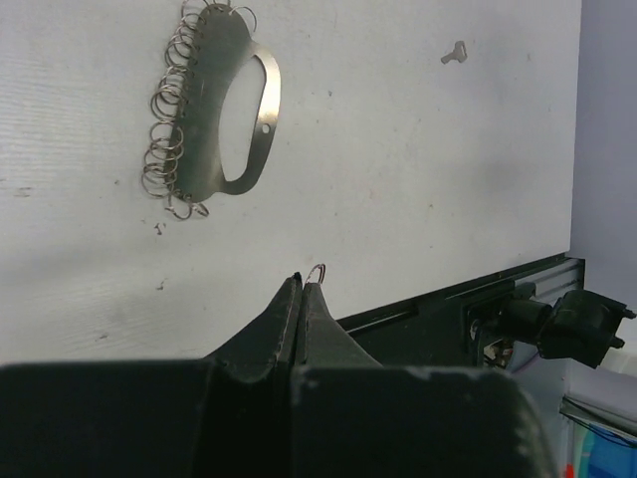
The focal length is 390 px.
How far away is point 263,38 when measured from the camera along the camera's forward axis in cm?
32.1

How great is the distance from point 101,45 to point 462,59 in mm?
407

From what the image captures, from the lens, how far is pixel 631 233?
687 mm

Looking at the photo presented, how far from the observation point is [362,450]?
0.098 feet

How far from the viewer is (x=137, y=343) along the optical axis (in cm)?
28.7

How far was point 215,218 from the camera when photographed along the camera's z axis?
1.026 feet

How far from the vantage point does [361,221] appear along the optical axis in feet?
1.339

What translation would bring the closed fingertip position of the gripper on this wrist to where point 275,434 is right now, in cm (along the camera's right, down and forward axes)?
(-0.1, 1.2, -9.0)

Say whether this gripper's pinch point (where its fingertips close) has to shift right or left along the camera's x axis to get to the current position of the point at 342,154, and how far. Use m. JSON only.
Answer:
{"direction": "right", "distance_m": 0.031}

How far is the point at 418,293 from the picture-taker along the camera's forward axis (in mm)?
476

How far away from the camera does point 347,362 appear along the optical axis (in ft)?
0.246

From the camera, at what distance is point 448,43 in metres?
0.463

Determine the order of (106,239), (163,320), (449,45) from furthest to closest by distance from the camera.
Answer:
(449,45) → (163,320) → (106,239)

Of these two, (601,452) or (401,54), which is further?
(601,452)

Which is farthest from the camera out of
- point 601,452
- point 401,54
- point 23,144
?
point 601,452

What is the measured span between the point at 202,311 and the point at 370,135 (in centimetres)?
23.8

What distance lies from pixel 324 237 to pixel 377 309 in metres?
0.114

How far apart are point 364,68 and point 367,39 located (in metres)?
0.029

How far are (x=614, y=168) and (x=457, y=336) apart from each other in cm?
45.7

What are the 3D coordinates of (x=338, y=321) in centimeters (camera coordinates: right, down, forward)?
(2.3, 8.0, 40.4)

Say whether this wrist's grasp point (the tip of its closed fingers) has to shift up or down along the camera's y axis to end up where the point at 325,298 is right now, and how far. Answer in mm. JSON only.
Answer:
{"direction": "down", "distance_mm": 37}

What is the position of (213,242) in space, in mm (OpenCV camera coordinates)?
(-83, -1, 314)

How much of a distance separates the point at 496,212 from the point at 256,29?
1.366 ft

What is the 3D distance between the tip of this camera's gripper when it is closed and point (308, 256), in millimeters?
222

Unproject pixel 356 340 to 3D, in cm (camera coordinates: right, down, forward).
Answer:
(4.3, 10.4, 42.1)

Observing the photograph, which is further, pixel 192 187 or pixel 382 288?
pixel 382 288

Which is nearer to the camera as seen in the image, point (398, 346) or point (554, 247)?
point (398, 346)
